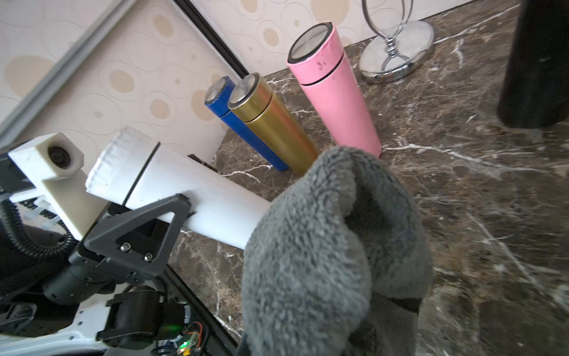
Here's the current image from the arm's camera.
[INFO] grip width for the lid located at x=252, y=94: 6.0 cm
